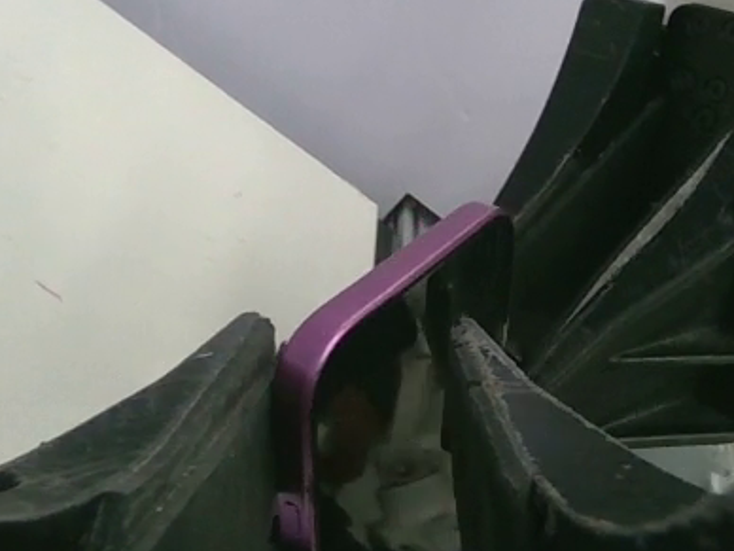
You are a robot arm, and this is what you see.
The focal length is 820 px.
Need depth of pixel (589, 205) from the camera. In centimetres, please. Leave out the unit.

21.5

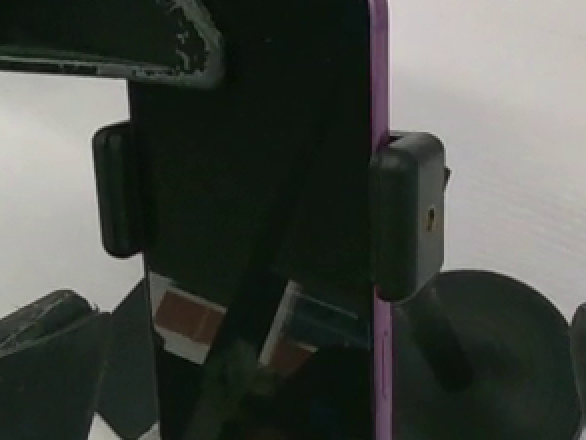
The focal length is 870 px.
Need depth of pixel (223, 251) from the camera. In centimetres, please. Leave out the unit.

22.1

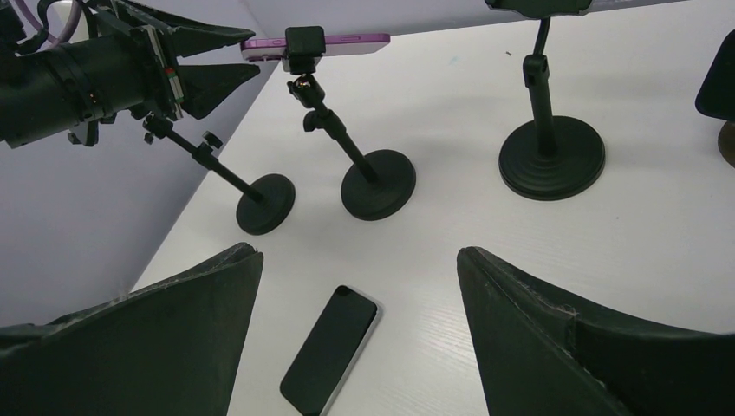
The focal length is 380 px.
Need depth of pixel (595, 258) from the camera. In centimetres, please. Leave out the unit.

36.4

